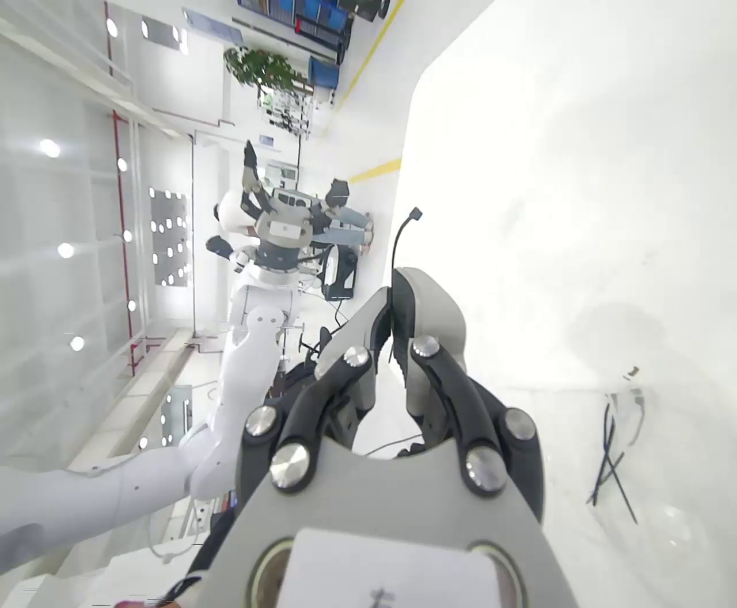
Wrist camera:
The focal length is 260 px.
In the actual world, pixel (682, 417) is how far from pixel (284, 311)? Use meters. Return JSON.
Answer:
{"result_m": 0.445}
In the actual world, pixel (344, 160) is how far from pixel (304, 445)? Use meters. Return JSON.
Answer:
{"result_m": 4.121}
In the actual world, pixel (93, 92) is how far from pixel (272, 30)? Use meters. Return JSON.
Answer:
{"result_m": 3.503}
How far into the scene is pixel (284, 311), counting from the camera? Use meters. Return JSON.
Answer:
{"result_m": 0.423}
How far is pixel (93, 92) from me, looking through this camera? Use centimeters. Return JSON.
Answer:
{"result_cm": 438.6}
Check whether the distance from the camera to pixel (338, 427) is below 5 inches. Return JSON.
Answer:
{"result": true}
